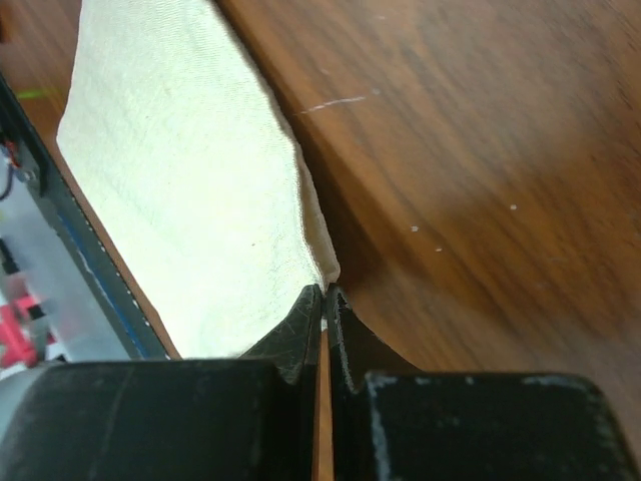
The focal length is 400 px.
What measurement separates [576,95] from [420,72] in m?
0.05

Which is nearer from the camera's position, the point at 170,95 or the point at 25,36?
the point at 170,95

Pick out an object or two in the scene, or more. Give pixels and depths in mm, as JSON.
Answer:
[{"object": "napkin", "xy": [190, 180], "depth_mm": 239}]

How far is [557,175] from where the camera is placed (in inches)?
4.41

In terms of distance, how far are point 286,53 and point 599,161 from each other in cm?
12.0

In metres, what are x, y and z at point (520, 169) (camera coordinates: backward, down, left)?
(-0.118, -0.023, -0.058)

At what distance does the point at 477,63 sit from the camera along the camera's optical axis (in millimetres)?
115

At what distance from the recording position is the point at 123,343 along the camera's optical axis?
471 millimetres

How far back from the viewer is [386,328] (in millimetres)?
180

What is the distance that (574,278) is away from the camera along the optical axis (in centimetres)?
11.9

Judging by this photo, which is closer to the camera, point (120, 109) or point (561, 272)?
point (561, 272)

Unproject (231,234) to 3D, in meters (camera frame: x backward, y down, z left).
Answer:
(-0.227, -0.007, 0.056)

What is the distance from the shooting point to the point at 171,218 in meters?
0.27

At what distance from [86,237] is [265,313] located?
0.31 meters

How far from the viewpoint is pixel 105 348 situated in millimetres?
548

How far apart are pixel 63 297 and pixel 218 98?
0.57 meters

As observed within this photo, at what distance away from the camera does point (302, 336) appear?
0.309 feet

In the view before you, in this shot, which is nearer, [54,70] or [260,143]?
[260,143]
